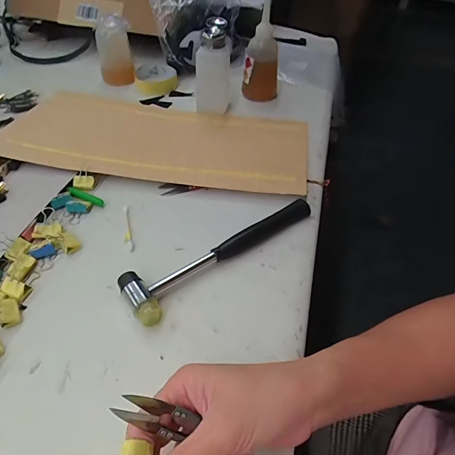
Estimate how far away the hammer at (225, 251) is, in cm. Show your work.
Opposite edges: (121, 294), (310, 214)
Real size across the view ≈ 23.1 cm
Apparent size = √((310 - 121)² + (294 - 214)²) = 205 px
Focal length ≈ 350 px
Distance = focal length × real size / apparent size = 350 × 23.1 / 205 = 39.4 cm
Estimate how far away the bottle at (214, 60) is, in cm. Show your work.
Opposite edges: (213, 16), (212, 113)
Real size across the view ≈ 16.3 cm
Apparent size = √((213 - 212)² + (113 - 16)²) = 97 px
Distance = focal length × real size / apparent size = 350 × 16.3 / 97 = 58.8 cm
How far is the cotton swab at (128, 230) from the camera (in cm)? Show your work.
Opposite edges: (125, 206), (131, 252)
Real size across the view ≈ 5.6 cm
Apparent size = √((131 - 125)² + (252 - 206)²) = 46 px
Distance = focal length × real size / apparent size = 350 × 5.6 / 46 = 42.6 cm
